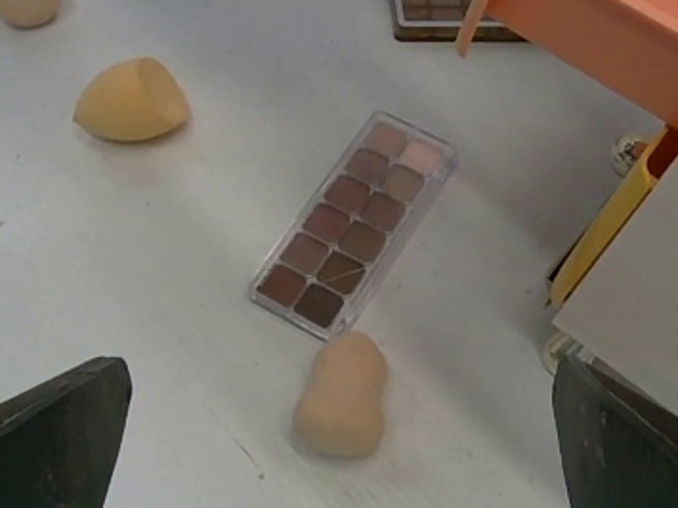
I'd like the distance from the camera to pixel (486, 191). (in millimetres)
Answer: Around 400 millimetres
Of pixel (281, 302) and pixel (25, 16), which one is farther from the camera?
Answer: Pixel (25, 16)
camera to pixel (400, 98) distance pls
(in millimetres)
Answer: Around 431 millimetres
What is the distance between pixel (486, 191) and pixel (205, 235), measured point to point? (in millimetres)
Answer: Around 149 millimetres
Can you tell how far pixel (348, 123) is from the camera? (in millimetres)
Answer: Around 420 millimetres
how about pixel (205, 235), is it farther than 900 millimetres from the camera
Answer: No
